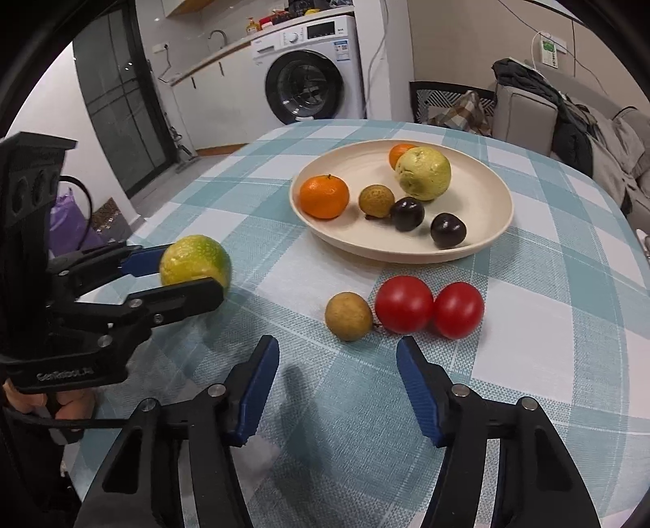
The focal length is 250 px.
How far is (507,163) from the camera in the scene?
0.26 metres

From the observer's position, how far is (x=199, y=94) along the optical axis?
1334mm

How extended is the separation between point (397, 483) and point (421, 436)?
0.03 m

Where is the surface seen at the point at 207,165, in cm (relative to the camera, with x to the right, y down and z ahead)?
(-106.3, -94.7, 169.4)

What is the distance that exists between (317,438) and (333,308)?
0.221 feet

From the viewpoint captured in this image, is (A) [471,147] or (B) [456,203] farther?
(A) [471,147]

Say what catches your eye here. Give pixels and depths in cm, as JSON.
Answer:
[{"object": "brown longan", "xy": [349, 316], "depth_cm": 12.5}]

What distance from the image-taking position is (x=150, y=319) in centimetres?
9.3

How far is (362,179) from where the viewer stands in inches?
9.54

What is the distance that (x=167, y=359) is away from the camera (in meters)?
0.14

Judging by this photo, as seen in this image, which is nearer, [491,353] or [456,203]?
[491,353]

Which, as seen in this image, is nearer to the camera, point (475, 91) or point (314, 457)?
point (314, 457)

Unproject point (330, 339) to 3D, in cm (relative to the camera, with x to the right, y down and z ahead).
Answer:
(-0.4, 3.4, 14.0)

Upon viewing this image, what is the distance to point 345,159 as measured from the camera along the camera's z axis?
256 millimetres

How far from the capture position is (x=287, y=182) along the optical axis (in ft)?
0.89

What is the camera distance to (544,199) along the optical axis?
20.3 cm

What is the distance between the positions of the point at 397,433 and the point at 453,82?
172.0cm

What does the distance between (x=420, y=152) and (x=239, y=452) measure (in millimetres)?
240
